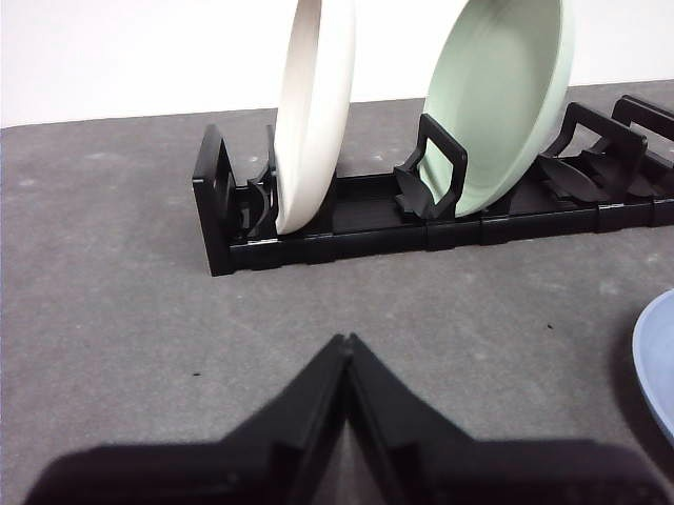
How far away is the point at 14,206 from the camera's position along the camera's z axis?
0.467 metres

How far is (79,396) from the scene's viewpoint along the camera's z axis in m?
0.268

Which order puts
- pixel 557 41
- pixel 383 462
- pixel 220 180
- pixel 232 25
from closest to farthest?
1. pixel 383 462
2. pixel 557 41
3. pixel 220 180
4. pixel 232 25

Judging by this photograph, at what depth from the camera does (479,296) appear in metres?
0.331

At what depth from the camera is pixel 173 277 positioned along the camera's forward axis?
361 millimetres

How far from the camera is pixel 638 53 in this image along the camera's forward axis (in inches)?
30.62

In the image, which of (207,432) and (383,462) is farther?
(207,432)

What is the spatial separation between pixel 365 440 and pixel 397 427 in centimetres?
1.2

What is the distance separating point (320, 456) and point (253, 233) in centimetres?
28.9

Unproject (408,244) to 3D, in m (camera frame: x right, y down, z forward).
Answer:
(0.050, -0.007, 0.377)

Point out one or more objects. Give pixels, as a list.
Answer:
- rack (348,227)

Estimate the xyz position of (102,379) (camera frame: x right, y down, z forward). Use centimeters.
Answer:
(-14.0, 7.3, 27.8)

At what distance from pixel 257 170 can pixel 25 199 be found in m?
0.231

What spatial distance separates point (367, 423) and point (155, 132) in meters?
0.643

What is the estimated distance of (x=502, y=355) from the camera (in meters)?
0.285

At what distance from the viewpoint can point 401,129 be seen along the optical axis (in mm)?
625

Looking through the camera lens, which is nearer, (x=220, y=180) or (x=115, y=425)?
(x=115, y=425)

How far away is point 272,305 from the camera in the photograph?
0.329 m
